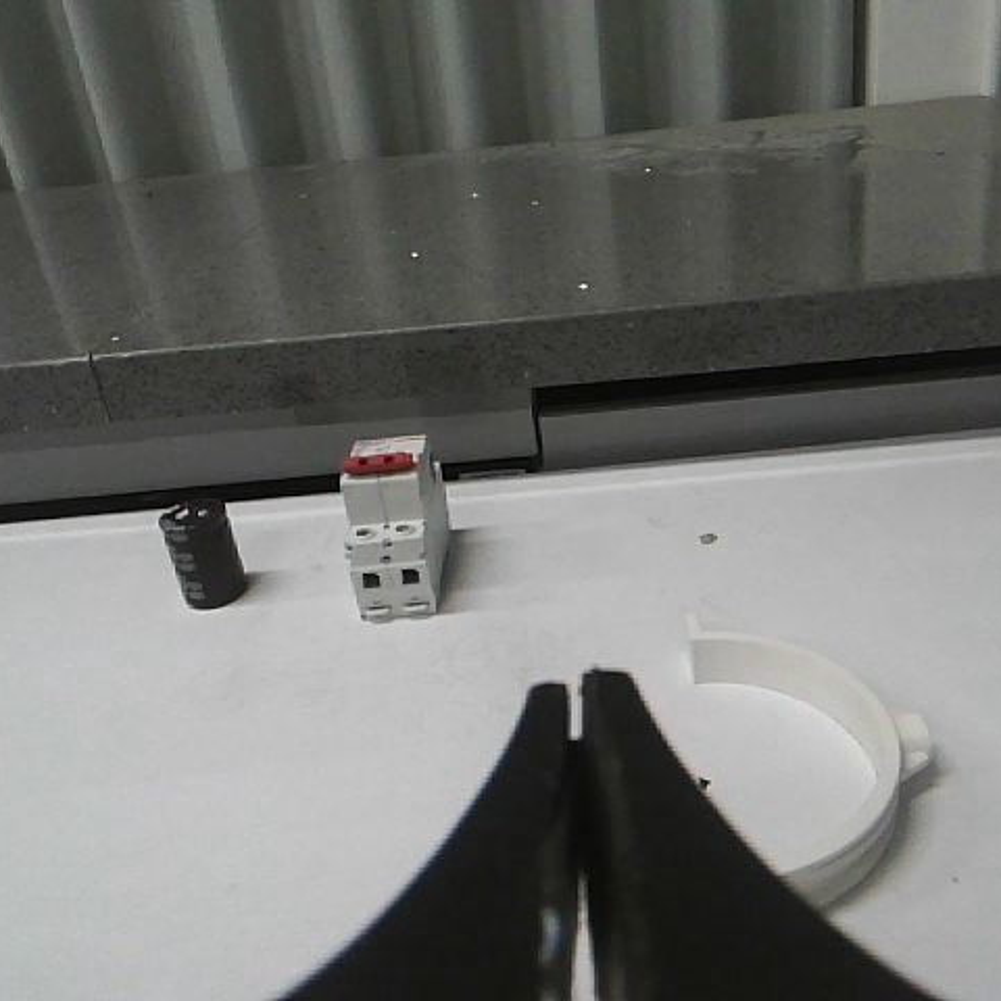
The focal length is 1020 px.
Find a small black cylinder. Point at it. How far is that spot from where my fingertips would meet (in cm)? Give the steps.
Where the fingertips would meet: pixel (597, 758), depth ≈ 11.7 cm
Small black cylinder: pixel (199, 541), depth ≈ 47.8 cm
Forward = object depth - fingertip depth = 47.8 - 11.7 = 36.1 cm
Right of the fingertips ≈ -17.5 cm
Down from the fingertips ≈ -0.2 cm
Distance = √(forward² + right² + down²) = √(36.1² + (-17.5)² + (-0.2)²) = 40.1 cm
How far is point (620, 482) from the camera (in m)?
0.566
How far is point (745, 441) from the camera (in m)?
0.585
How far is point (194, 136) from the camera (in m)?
1.031
